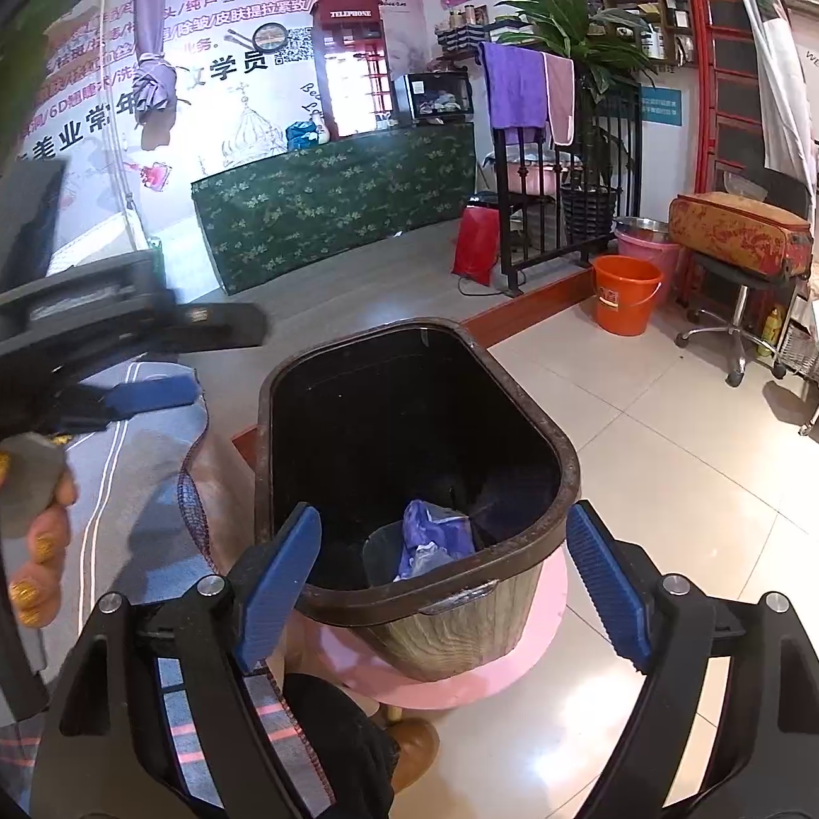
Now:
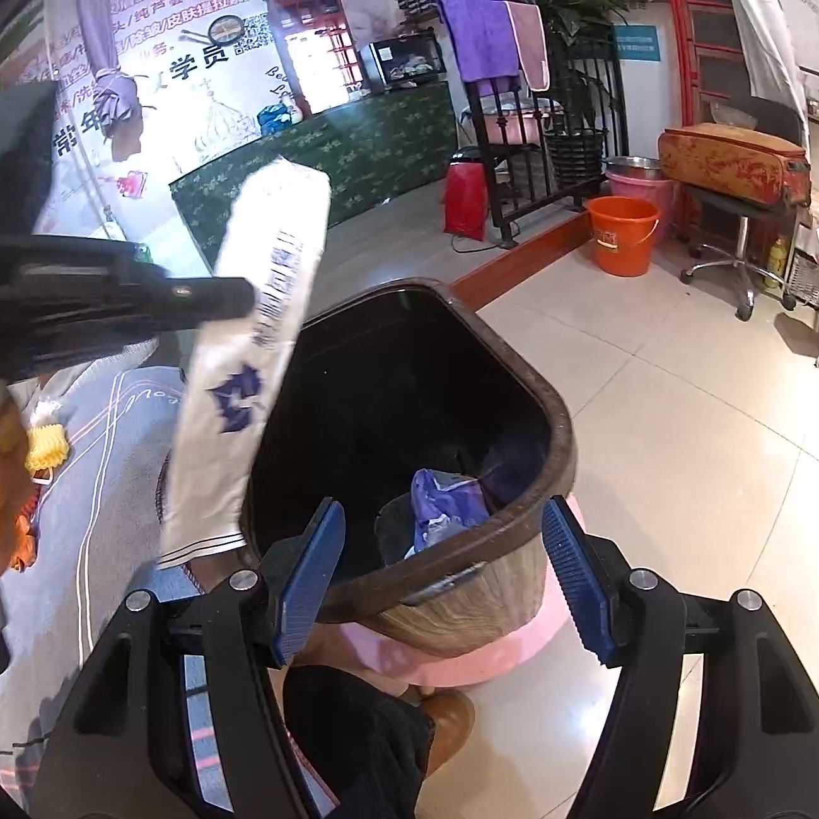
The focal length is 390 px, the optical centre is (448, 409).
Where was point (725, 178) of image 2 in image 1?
[730, 247]
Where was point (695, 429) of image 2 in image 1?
[676, 487]
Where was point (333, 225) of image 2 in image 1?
[342, 251]
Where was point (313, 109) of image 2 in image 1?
[341, 132]
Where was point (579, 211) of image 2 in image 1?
[585, 267]
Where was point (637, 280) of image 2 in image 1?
[633, 340]
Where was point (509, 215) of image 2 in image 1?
[518, 264]
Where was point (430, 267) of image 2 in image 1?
[435, 305]
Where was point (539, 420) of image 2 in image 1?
[548, 463]
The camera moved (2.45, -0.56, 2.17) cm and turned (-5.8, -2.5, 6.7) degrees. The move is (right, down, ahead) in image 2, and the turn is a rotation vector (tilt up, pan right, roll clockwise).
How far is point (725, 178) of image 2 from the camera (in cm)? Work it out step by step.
Same point in image 1: (730, 247)
Lens distortion: too large to triangulate
Estimated depth ≈ 79.2 cm
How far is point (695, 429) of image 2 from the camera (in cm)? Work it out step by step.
Same point in image 1: (676, 487)
Lens distortion: too large to triangulate
Estimated depth ≈ 82.2 cm
